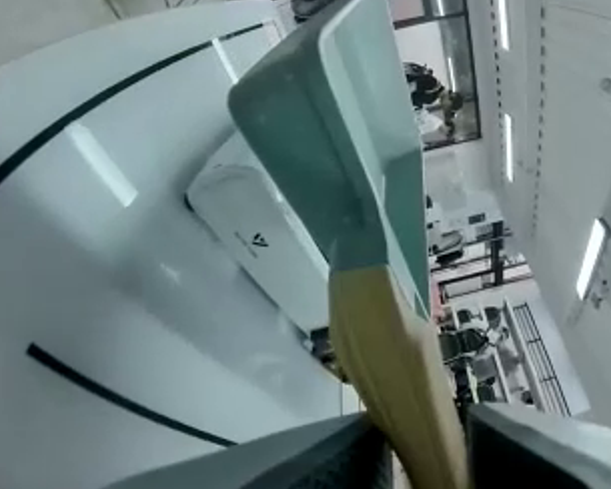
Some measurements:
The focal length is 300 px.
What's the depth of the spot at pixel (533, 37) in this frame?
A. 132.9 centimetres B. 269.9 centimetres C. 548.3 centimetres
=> B.
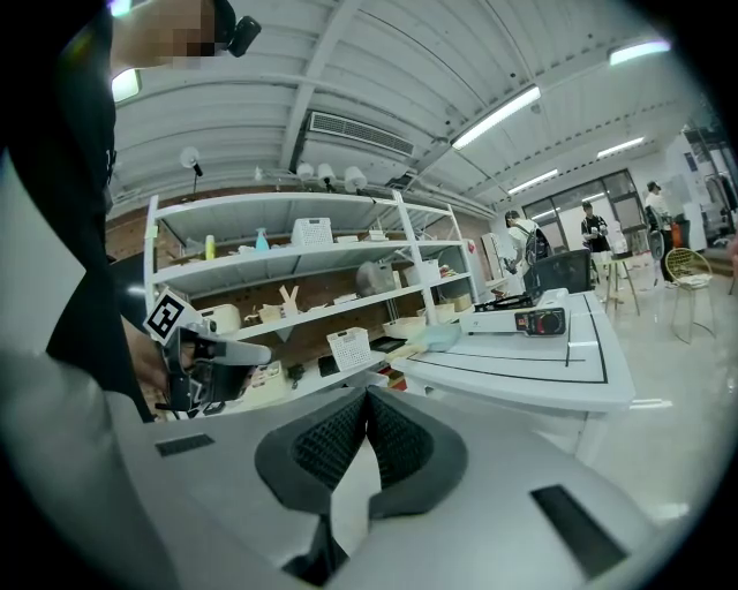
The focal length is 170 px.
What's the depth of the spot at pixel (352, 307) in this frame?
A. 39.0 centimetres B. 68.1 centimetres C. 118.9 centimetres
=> C.
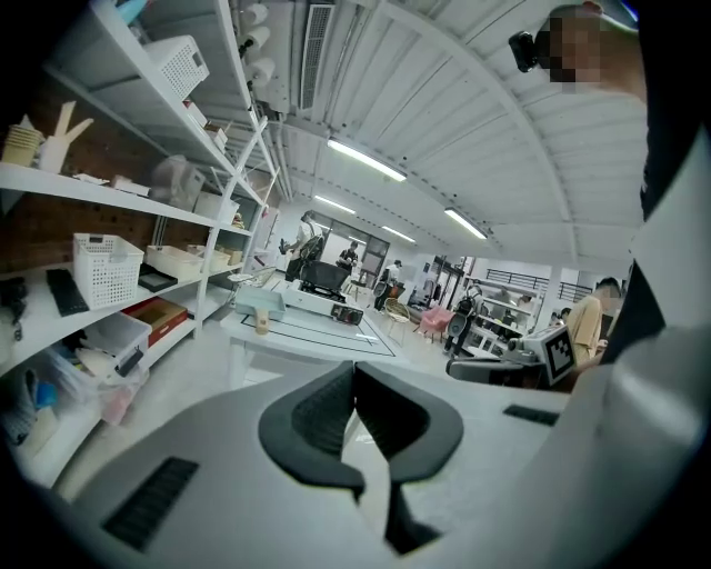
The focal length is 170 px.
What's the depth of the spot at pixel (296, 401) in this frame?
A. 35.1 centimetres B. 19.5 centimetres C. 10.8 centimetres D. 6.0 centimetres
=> D.
